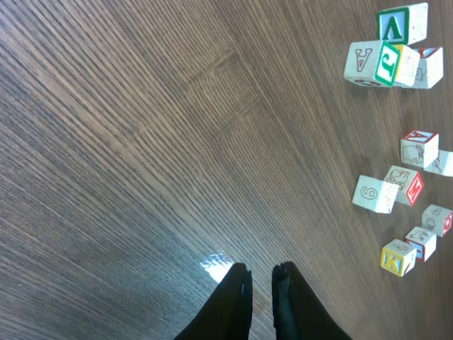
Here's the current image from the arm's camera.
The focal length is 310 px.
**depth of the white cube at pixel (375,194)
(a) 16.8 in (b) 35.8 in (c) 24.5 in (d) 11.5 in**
(d)

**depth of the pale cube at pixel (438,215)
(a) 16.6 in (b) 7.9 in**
(a)

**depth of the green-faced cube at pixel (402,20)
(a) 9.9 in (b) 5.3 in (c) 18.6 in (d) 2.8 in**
(a)

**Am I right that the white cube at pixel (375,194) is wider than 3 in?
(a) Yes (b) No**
(b)

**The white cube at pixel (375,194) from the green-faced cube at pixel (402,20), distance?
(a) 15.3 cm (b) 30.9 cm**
(a)

